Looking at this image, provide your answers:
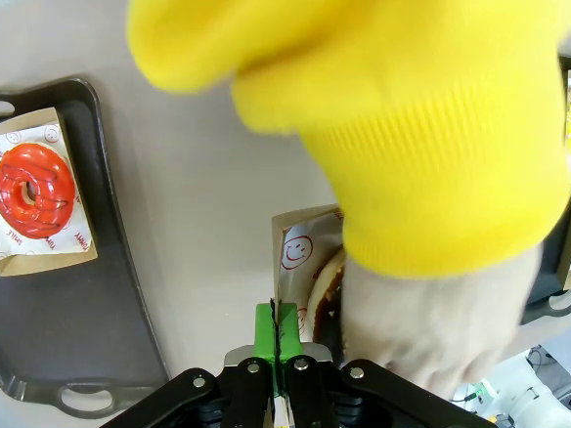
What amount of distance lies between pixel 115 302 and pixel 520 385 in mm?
810

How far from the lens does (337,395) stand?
0.317ft

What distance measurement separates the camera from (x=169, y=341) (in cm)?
37.7

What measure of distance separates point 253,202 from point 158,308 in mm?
158

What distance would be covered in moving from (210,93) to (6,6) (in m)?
0.245

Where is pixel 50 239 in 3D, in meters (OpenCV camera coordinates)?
(-0.231, 0.025, 0.295)

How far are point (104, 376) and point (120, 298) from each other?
0.443 feet

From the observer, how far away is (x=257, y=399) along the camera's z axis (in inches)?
3.53

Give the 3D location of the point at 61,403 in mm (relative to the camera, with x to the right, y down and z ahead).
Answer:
(-308, 262, 369)

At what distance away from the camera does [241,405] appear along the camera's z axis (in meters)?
0.087

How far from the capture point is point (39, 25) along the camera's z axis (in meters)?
0.244

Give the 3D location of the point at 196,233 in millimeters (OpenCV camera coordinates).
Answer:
(-87, 19, 338)

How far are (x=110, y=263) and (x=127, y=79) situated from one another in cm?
18.4

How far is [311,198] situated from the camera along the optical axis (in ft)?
1.127

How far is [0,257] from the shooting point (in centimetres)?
28.4

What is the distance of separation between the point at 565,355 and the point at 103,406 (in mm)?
2287

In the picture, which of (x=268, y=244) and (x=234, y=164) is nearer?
(x=234, y=164)

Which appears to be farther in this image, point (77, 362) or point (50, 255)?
point (77, 362)

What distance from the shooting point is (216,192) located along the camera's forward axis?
1.076ft

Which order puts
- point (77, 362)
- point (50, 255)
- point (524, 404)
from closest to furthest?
point (50, 255) < point (77, 362) < point (524, 404)

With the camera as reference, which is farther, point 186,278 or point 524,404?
point 524,404

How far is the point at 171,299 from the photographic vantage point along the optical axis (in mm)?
359

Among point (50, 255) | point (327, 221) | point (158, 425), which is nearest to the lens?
point (158, 425)
